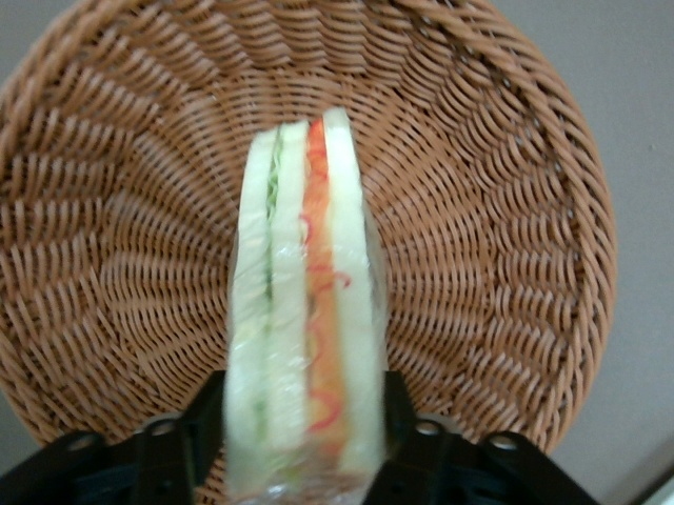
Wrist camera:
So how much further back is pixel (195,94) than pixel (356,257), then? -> 6.5 centimeters
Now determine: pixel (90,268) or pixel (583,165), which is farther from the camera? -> pixel (90,268)
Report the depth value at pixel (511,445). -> 10.2 centimeters
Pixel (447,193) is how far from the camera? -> 21.3 centimeters
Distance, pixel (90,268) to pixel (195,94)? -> 11.2 centimeters
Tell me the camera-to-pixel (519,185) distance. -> 19.3 centimeters
